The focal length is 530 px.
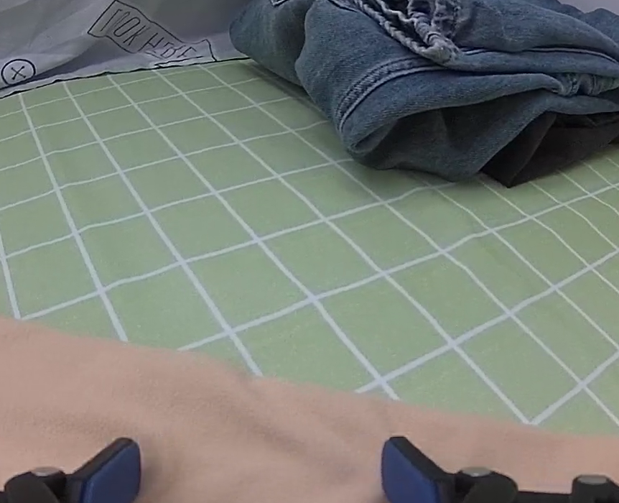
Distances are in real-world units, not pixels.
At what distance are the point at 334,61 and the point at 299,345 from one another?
0.163 metres

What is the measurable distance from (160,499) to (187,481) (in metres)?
0.010

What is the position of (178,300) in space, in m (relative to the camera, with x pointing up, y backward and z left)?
(-0.020, -0.214, 0.054)

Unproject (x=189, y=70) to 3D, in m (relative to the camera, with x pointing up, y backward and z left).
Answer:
(0.153, -0.425, 0.098)

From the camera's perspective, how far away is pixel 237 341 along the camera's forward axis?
20.0 cm

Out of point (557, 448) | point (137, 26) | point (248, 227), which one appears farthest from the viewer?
point (137, 26)

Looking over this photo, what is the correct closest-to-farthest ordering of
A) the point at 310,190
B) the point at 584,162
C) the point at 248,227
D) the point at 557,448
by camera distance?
the point at 557,448 < the point at 248,227 < the point at 310,190 < the point at 584,162

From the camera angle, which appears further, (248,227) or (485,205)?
(485,205)

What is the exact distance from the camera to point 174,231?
0.249m

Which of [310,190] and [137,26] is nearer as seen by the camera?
[310,190]

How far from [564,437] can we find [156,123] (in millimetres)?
300

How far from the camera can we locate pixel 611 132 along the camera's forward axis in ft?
1.225

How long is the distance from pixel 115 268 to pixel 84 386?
66 mm

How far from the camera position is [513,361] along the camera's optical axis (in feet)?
0.672

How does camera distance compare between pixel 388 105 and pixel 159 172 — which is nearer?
pixel 388 105

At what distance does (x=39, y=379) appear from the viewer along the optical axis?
17.4 centimetres

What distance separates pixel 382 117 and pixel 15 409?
0.695ft

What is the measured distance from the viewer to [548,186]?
0.326 meters

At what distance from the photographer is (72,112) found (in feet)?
1.161

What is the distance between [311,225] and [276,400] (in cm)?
10.6

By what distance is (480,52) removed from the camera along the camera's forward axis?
0.912 feet

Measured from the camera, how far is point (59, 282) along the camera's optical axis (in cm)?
21.6

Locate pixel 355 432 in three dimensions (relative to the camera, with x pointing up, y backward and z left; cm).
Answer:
(-6.0, -17.2, -1.6)
